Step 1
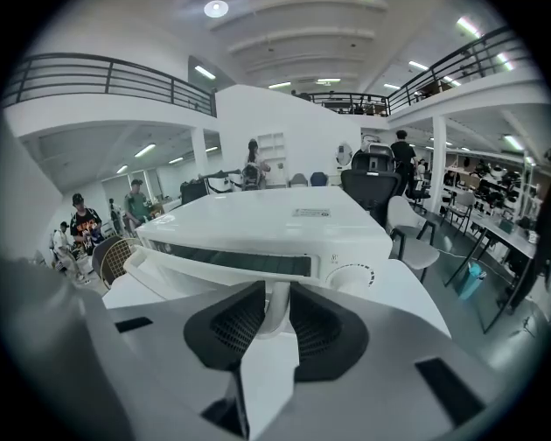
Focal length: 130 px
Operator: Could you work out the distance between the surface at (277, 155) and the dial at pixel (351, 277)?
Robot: 3.57 meters
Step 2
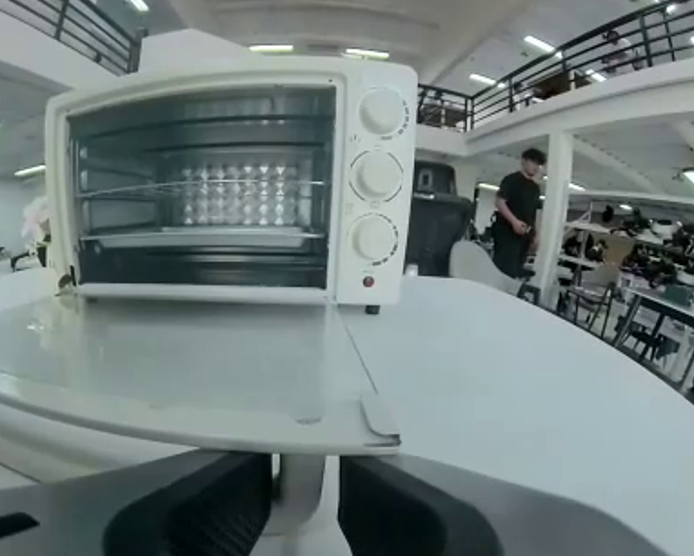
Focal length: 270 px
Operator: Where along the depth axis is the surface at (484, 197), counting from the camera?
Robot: 6.99 meters
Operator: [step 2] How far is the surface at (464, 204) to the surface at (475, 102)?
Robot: 5.45 meters
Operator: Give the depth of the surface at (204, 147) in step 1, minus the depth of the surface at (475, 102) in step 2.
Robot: -2.19 meters
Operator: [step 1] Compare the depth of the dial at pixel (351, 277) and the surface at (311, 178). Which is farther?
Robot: The surface at (311, 178)
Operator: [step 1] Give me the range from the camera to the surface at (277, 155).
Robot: 3.23 meters
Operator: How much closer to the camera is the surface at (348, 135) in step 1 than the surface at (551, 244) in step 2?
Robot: 0.57 meters
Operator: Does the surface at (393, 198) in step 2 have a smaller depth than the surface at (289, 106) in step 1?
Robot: Yep
